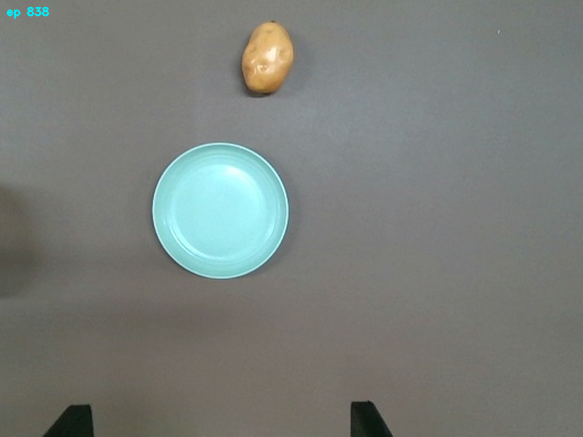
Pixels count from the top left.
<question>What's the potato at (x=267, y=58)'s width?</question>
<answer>6.5 cm.</answer>
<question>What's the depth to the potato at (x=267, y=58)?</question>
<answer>55.6 cm.</answer>
